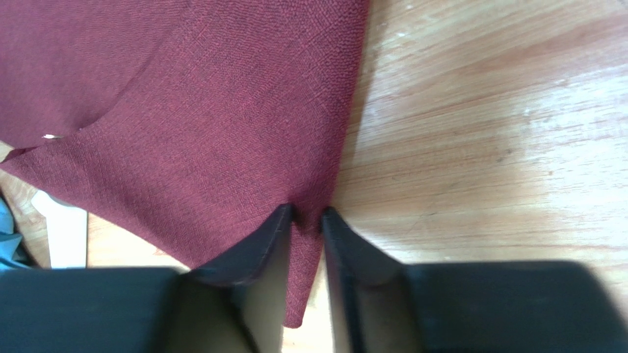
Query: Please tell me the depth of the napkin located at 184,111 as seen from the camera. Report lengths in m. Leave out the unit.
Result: 0.167
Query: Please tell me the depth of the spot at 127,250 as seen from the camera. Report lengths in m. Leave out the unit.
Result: 0.279
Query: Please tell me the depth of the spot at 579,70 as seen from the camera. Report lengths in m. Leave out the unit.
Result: 0.089
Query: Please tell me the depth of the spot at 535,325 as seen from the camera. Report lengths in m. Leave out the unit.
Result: 0.030
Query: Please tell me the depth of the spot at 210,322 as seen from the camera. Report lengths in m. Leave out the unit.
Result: 0.050
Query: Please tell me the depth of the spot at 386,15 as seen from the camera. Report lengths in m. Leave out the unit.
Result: 0.107
